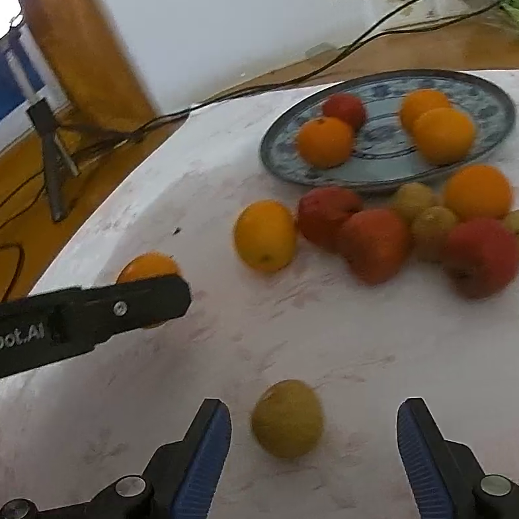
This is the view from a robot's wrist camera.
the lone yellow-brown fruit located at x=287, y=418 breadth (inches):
1
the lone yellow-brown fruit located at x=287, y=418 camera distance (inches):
5
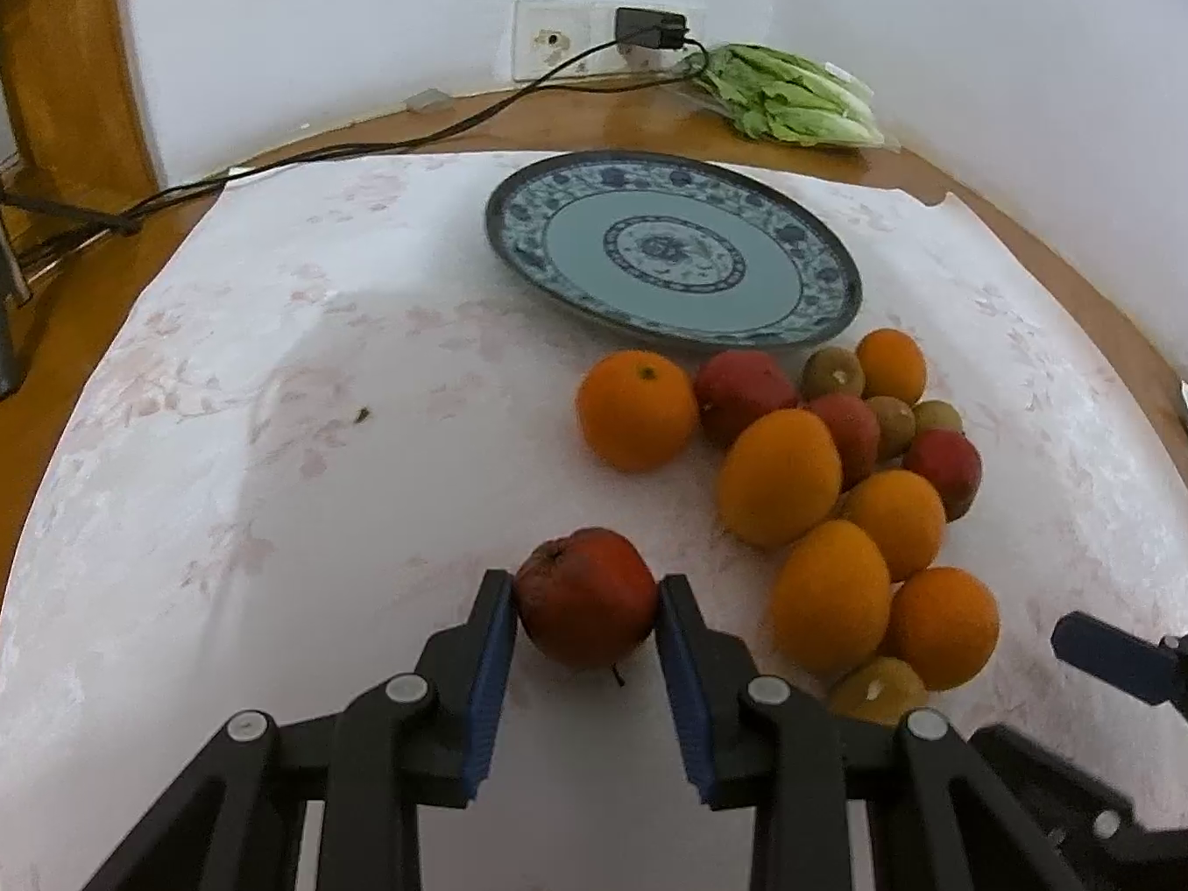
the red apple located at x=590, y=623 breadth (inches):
1
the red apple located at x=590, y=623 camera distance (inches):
4
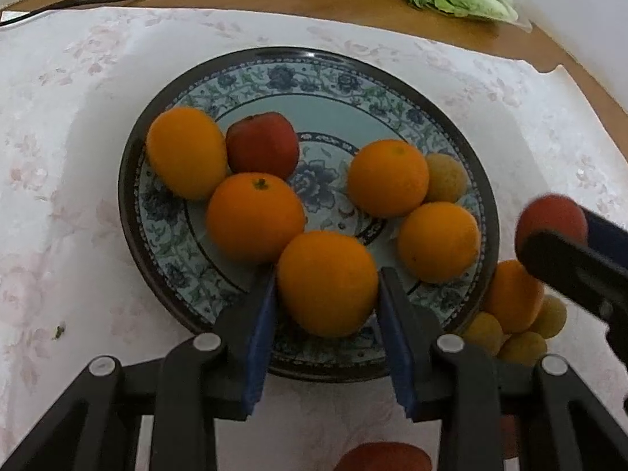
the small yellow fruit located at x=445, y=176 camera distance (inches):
6
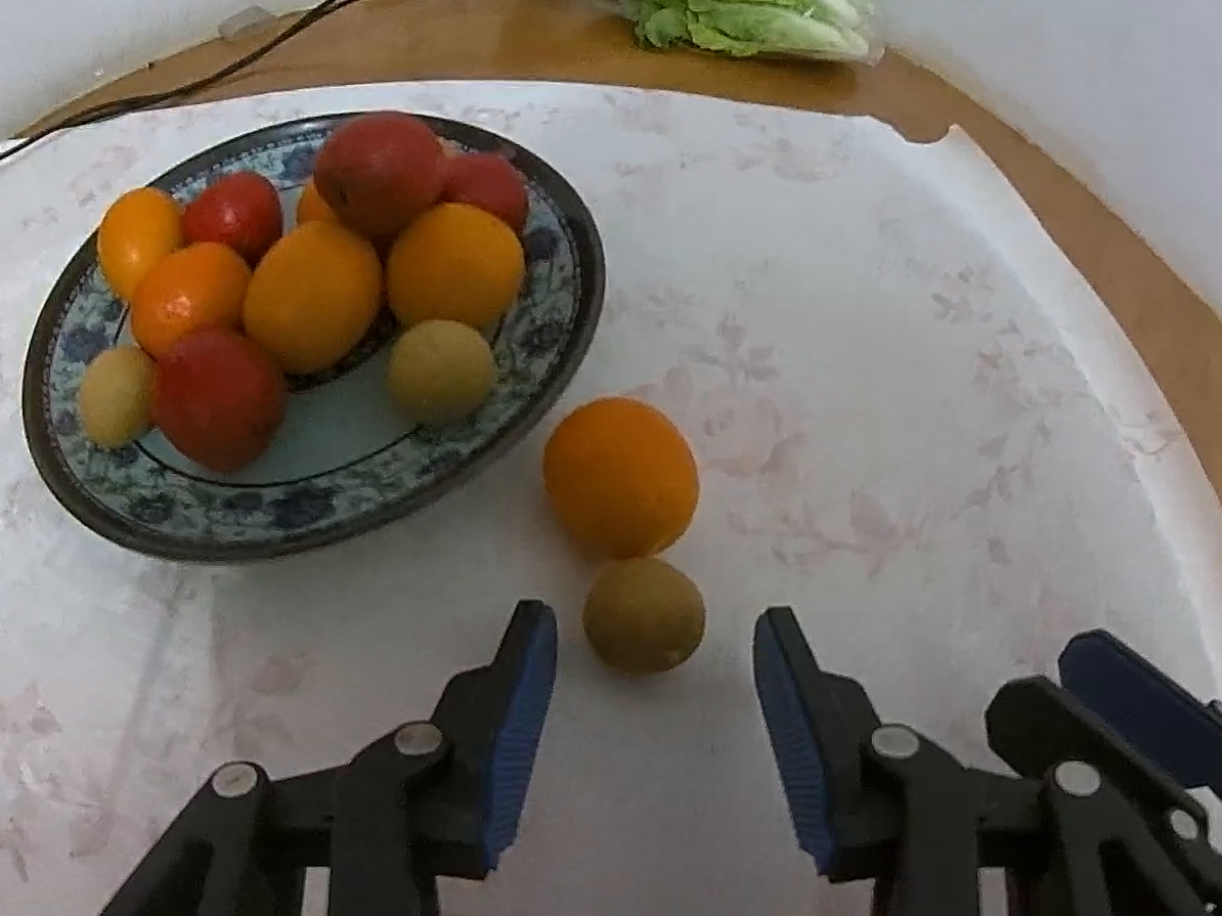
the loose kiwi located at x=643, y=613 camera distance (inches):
5
